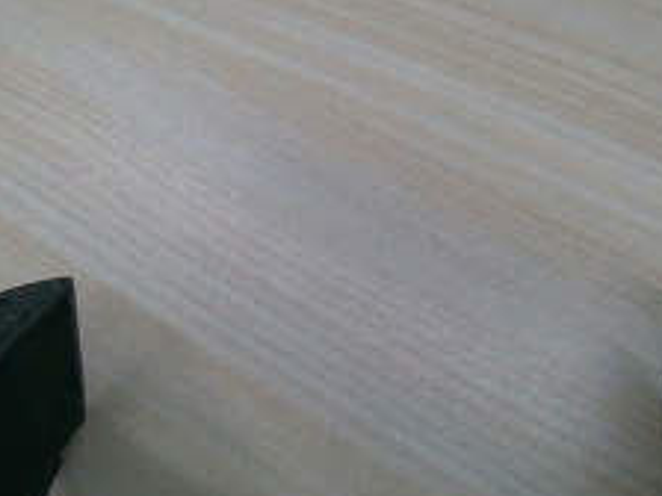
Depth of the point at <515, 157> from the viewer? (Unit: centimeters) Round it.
12cm

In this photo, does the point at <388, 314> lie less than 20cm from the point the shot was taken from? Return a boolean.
true

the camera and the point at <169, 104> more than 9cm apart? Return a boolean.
true

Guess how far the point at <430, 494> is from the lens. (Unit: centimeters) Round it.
10cm

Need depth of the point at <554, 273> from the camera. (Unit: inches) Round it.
4in

